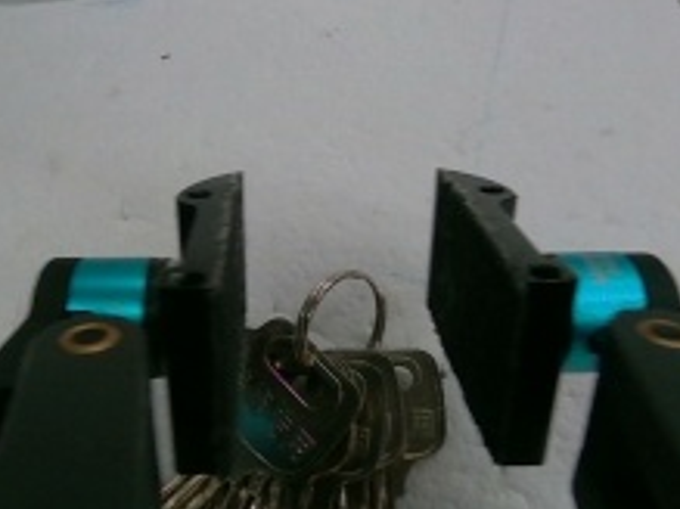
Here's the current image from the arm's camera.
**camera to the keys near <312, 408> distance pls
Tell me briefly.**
The depth of the keys near <312, 408> is 108 millimetres.

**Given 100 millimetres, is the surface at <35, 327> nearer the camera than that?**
yes

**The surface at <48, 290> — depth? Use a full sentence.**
In this image, the depth of the surface at <48, 290> is roughly 82 millimetres.

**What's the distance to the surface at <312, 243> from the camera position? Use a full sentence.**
The distance between the camera and the surface at <312, 243> comes out to 130 millimetres.

